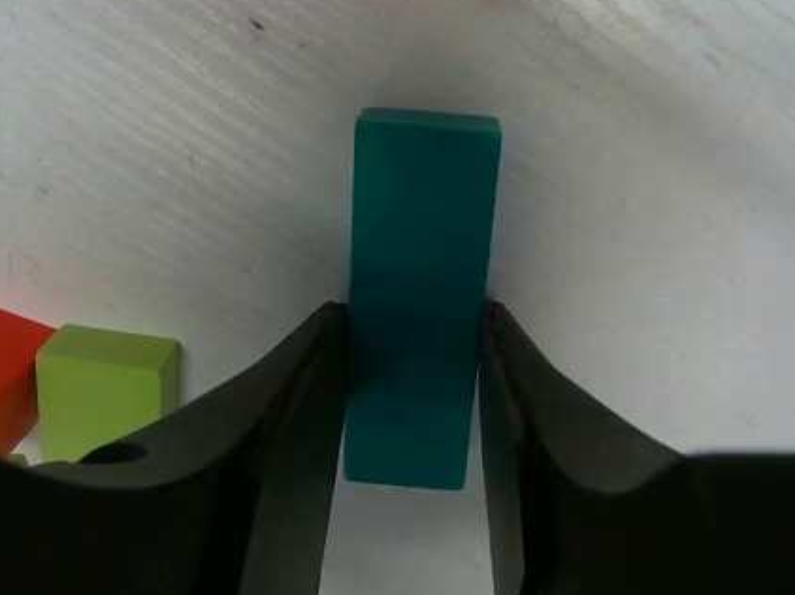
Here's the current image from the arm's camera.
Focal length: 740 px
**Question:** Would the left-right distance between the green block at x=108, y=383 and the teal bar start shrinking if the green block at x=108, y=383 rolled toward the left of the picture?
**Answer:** no

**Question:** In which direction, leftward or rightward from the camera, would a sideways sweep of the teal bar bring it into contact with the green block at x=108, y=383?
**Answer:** leftward

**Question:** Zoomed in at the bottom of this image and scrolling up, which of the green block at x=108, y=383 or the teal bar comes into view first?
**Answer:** the green block

